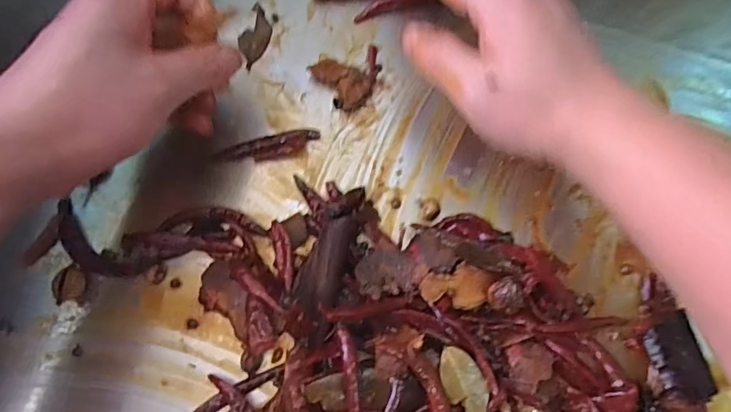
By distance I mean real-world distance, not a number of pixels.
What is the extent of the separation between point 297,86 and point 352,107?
0.036 metres

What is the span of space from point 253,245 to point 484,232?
0.130 meters

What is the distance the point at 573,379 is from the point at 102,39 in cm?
27.8

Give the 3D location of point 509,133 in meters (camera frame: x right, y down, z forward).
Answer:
(0.067, -0.034, 0.245)

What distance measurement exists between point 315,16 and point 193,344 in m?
0.210

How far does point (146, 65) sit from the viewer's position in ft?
0.743

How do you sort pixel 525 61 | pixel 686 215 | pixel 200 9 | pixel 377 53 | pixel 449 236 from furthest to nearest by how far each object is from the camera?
pixel 377 53 → pixel 449 236 → pixel 200 9 → pixel 525 61 → pixel 686 215

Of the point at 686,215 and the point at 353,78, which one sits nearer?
the point at 686,215

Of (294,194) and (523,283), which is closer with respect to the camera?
(523,283)

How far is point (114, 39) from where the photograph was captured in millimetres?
220

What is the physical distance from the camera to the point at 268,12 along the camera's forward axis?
1.077 ft

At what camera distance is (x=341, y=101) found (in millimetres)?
314

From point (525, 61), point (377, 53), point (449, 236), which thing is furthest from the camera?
point (377, 53)

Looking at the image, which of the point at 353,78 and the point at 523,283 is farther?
the point at 353,78

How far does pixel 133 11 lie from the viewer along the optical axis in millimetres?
226

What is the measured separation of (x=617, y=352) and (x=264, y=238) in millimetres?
205

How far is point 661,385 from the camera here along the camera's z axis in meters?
0.273

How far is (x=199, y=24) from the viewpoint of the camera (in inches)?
10.13

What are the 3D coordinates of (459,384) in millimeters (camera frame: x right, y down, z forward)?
(47, 89, 262)

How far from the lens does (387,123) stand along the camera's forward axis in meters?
0.315

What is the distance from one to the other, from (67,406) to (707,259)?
364 millimetres

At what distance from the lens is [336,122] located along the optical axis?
31.4 centimetres

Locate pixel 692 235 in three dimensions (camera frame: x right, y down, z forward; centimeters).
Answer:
(12.4, 1.1, 20.0)
